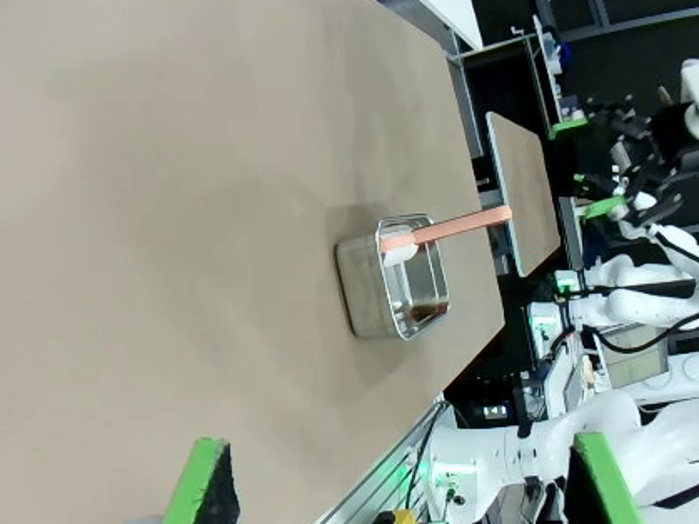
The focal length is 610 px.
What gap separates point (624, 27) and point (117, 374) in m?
4.743

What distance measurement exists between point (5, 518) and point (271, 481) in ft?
0.768

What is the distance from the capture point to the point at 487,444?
1.050 metres

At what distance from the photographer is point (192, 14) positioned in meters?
0.478

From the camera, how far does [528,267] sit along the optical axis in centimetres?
209.4

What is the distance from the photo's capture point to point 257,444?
0.454m

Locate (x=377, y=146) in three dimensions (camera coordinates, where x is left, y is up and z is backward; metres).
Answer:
(-0.036, 0.151, -0.781)

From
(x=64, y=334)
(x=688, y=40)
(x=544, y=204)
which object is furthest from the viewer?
(x=688, y=40)

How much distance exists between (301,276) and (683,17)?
465.8cm

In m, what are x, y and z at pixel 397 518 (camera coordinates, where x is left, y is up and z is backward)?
(-0.069, -0.387, -0.860)

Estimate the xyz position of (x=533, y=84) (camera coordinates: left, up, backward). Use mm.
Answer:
(-1368, 1354, -4306)

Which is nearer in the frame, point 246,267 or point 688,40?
point 246,267

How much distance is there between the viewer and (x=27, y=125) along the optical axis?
0.318 m

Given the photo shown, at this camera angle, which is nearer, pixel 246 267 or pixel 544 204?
pixel 246 267

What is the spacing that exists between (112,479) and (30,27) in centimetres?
27.9

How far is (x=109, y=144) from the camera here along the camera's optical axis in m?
0.376

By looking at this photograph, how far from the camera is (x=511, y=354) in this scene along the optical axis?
209.1 cm

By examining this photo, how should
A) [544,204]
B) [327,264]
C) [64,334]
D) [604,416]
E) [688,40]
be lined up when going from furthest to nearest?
[688,40] → [544,204] → [604,416] → [327,264] → [64,334]

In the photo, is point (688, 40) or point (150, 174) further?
point (688, 40)

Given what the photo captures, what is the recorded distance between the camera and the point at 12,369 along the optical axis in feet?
0.931

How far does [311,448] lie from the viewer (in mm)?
514

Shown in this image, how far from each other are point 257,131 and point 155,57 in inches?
5.25

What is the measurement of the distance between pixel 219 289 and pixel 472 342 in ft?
2.010
